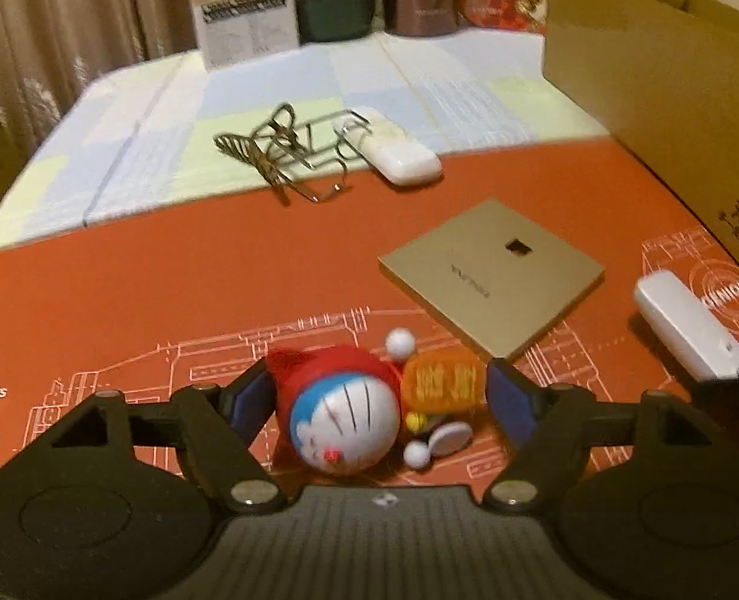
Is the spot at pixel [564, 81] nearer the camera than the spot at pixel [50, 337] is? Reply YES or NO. NO
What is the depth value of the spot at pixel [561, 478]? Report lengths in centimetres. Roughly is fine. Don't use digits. seven centimetres
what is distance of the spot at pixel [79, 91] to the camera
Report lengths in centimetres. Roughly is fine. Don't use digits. one hundred nineteen centimetres
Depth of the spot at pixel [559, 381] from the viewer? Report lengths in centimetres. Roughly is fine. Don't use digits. eighteen centimetres
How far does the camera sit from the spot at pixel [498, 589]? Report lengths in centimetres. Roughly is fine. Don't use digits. four centimetres
